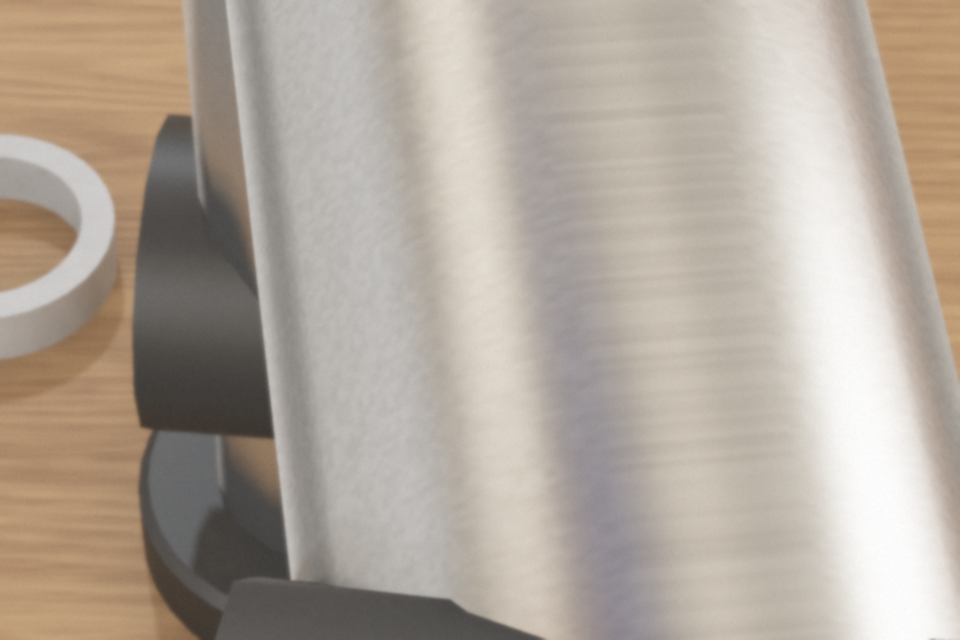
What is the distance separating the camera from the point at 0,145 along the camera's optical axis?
114.4 cm

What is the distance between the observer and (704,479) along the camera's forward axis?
29.5cm

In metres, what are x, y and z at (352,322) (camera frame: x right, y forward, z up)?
(-0.014, 0.320, 0.000)

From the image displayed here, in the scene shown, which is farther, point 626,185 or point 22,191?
point 22,191

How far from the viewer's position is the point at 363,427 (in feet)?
1.031

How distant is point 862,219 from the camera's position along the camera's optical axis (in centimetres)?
32.2

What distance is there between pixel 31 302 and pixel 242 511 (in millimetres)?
147

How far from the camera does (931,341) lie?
0.327 metres

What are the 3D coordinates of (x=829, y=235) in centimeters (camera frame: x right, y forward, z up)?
(3.9, 31.8, 1.0)

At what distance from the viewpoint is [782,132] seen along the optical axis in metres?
0.322

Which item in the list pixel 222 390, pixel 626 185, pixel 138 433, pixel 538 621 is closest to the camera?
pixel 538 621

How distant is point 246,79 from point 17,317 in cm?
74.3

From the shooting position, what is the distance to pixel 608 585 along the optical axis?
29.0 cm

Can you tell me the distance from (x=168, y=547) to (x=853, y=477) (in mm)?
715

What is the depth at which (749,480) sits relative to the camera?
0.296 metres

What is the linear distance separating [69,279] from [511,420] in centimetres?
81.0

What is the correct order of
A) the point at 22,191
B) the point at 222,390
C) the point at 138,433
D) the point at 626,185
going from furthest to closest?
the point at 22,191, the point at 138,433, the point at 222,390, the point at 626,185

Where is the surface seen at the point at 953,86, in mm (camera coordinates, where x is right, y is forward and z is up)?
(205, 1220, 101)

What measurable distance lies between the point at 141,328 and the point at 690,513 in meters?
0.620

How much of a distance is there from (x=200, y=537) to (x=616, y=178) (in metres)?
0.702

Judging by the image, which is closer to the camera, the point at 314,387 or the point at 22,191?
the point at 314,387

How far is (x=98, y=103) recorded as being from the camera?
119.6cm
